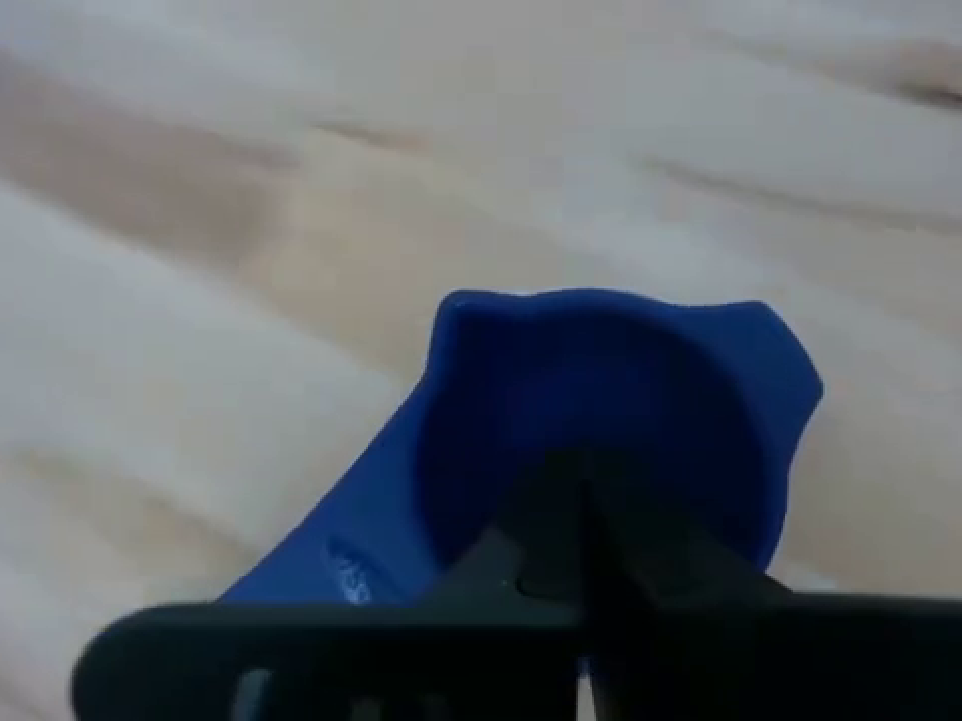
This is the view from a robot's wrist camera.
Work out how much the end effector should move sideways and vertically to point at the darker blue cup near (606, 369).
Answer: 5 mm to the right, then 18 mm up.
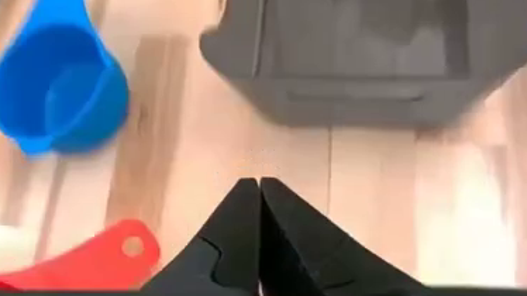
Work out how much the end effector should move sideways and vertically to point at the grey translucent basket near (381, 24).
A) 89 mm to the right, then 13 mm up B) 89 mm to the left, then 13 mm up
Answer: A) 89 mm to the right, then 13 mm up
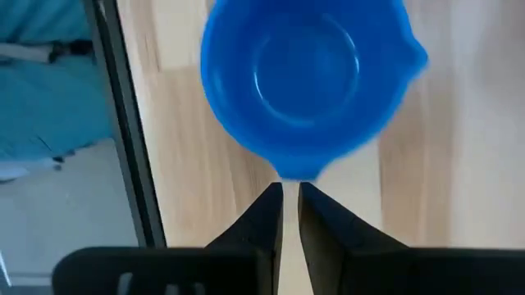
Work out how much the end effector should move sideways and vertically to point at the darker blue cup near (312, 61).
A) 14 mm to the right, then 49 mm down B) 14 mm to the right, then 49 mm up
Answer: B) 14 mm to the right, then 49 mm up
